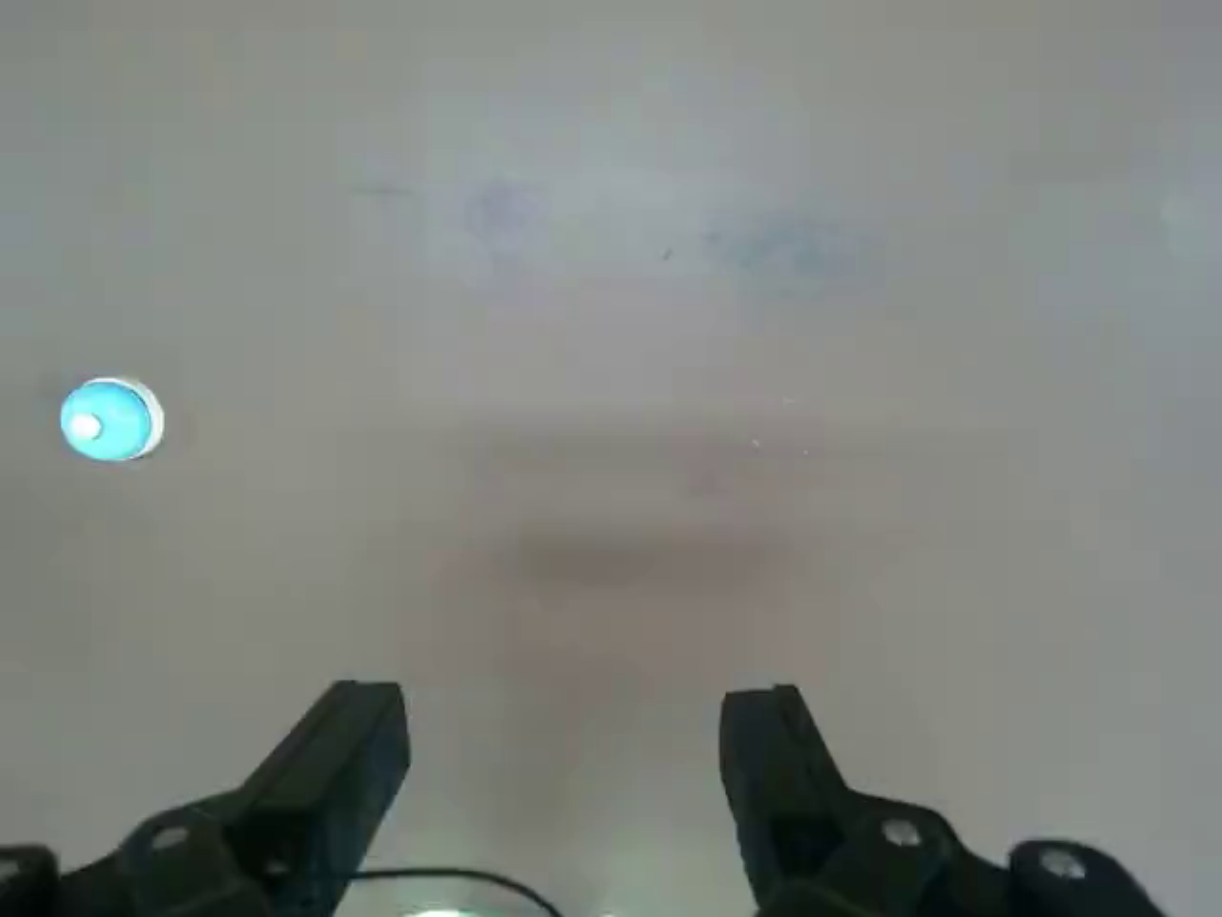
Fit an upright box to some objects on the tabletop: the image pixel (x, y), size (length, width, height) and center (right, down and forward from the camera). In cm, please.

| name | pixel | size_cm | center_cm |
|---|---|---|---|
| blue and white bottle | [113, 419] | [5.9, 5.3, 3.9] | [-36.7, -2.9, 54.6] |

